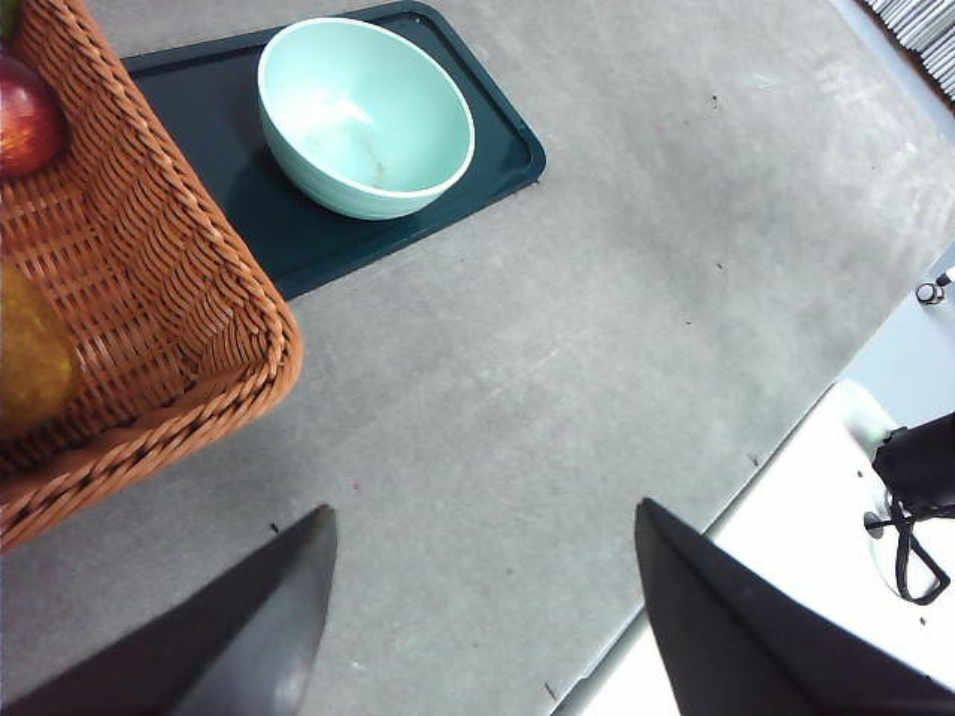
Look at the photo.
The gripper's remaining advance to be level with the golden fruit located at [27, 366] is 9.2 cm.
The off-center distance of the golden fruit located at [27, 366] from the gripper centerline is 14.4 cm left.
